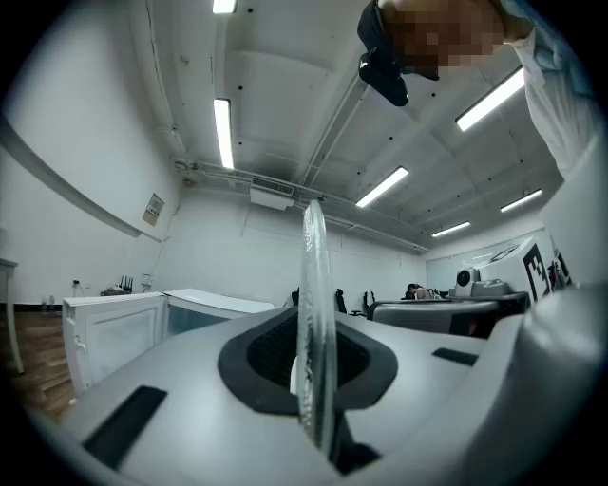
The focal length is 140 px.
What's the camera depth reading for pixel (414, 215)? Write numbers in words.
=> thirteen feet
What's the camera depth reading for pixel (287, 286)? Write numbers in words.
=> ten feet
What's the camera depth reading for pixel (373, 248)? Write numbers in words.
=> thirteen feet
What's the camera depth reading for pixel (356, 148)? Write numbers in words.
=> eight feet
